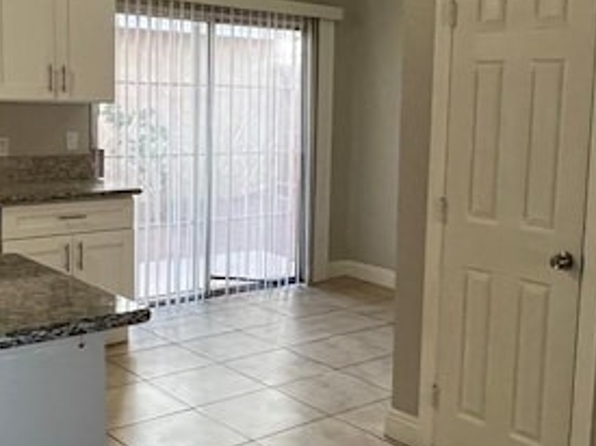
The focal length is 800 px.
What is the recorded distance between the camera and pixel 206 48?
18.2 feet

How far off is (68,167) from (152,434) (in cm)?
210

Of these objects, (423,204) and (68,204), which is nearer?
(423,204)

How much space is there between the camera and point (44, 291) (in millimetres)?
2189

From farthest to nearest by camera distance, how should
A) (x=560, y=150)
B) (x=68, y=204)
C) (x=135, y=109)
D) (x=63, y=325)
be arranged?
(x=135, y=109) > (x=68, y=204) > (x=560, y=150) > (x=63, y=325)

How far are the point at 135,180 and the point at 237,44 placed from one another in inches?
50.3

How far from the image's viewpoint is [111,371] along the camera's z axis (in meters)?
4.28

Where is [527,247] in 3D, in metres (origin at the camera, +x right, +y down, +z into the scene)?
(0.84, 0.09, 2.89)

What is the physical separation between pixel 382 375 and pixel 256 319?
1.28 metres

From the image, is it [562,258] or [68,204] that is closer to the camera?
[562,258]

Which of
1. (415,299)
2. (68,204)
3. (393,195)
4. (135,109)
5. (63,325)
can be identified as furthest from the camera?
(393,195)

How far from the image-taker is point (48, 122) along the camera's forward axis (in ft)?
16.0

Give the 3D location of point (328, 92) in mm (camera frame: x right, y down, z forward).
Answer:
(242, -1038, 6229)

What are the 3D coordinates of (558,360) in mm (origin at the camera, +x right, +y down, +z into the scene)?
(929, 488, 2837)

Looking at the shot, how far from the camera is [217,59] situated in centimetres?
563

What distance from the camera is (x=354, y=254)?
6.65m

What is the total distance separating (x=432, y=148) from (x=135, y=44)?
2.70m

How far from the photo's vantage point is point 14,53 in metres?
4.33

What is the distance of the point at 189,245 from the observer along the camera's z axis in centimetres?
567

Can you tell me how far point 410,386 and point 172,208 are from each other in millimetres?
2637

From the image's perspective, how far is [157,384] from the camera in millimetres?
4097

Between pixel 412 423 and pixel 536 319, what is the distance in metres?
0.79
